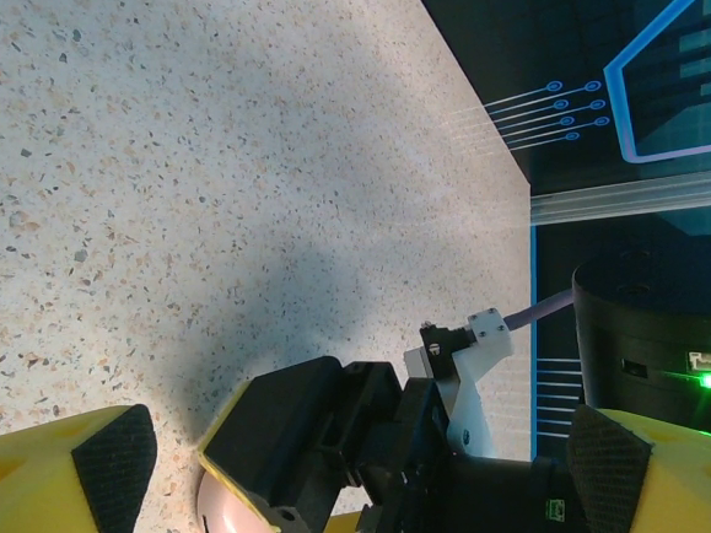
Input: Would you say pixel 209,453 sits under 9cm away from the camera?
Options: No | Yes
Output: No
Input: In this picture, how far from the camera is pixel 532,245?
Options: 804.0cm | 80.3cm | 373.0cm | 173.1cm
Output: 80.3cm
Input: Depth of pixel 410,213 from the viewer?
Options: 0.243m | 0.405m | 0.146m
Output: 0.405m
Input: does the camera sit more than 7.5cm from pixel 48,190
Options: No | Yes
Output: Yes
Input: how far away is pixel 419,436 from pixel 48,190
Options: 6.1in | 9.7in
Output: 6.1in
